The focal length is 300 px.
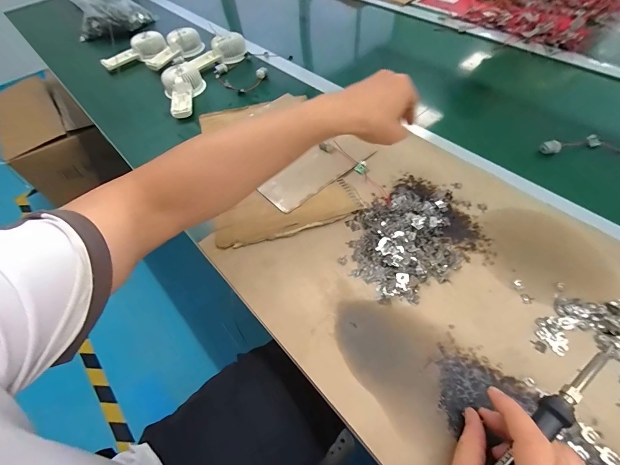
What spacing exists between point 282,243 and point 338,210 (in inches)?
3.75

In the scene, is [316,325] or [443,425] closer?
[443,425]

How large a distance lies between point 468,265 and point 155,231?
1.266 ft

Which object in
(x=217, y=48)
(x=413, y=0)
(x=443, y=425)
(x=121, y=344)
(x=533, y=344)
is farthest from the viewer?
(x=413, y=0)

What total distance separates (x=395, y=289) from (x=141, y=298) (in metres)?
0.554

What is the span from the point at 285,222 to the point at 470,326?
26.7 centimetres

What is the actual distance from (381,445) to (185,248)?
1.692ft

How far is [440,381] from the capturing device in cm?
31.0

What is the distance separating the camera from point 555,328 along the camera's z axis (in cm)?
33.2

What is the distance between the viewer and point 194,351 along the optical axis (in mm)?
706

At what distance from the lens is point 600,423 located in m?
0.282

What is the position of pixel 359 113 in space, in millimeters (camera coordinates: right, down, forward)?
(57, -138, 344)

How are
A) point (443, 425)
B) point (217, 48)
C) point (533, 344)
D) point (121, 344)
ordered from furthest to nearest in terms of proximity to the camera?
1. point (217, 48)
2. point (121, 344)
3. point (533, 344)
4. point (443, 425)

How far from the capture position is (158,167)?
0.332 m

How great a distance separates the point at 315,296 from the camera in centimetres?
37.3

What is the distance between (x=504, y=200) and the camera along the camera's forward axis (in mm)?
438

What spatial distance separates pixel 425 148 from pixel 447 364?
1.113ft

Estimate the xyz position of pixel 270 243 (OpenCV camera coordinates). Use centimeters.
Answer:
(-5.6, 1.5, 42.3)

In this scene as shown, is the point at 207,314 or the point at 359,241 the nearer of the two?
the point at 359,241

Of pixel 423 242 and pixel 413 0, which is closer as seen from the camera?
pixel 423 242

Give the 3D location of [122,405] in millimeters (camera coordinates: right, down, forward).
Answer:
(-407, 376, 644)

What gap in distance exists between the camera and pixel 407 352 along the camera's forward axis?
0.331 meters

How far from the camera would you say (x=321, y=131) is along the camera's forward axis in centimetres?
35.1
